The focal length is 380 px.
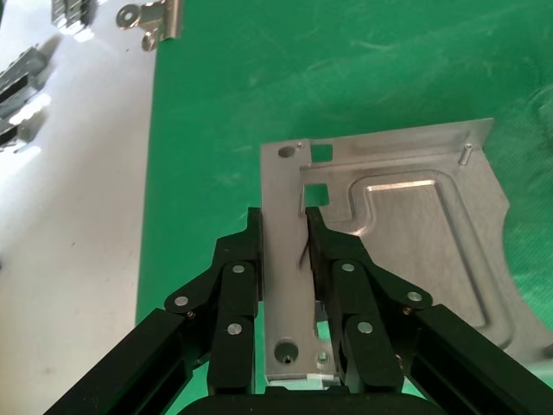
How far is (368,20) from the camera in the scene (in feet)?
0.82

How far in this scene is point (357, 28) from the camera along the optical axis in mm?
251

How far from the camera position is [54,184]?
52.5 cm

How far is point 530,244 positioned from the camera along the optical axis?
18.2cm

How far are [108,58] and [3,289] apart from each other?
1.212 feet

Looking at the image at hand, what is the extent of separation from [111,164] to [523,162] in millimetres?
457

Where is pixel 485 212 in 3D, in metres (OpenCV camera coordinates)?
(0.094, 0.002, 0.174)

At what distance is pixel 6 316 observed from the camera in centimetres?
49.4

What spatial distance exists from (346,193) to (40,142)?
21.96 inches

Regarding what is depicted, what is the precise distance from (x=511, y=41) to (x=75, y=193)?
50.5 cm

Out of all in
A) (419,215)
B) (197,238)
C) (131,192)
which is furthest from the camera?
(131,192)

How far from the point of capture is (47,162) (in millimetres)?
544

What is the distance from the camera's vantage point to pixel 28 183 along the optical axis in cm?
54.8

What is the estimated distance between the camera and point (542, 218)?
182mm

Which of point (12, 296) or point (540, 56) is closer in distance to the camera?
point (540, 56)

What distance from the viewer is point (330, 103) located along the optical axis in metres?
0.24

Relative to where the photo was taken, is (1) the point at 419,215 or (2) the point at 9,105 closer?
(1) the point at 419,215

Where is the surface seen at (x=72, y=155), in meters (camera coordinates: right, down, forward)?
(-0.295, -0.075, 0.527)

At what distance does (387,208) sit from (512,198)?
64mm

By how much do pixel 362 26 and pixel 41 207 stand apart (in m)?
0.50

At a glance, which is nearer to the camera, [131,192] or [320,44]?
[320,44]

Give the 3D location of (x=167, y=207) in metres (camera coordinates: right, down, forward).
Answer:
(-0.078, 0.000, 0.263)

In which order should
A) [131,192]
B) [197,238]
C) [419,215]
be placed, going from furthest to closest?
1. [131,192]
2. [197,238]
3. [419,215]
